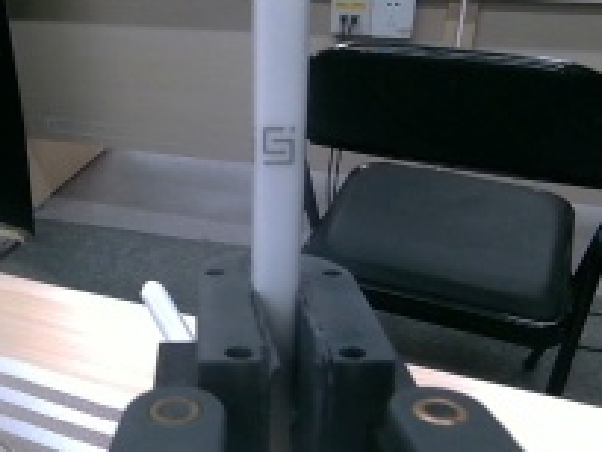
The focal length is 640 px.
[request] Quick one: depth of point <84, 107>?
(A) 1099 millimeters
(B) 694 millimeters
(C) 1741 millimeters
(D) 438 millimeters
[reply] C
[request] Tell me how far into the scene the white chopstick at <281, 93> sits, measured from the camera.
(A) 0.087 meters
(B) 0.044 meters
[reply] A
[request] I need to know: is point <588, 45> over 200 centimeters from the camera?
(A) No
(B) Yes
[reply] A
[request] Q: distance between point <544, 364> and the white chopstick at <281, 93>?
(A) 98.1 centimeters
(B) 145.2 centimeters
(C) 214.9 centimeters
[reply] B
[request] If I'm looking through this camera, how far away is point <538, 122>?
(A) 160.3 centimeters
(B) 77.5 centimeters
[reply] B
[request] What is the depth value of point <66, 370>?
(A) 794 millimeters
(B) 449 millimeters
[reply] B
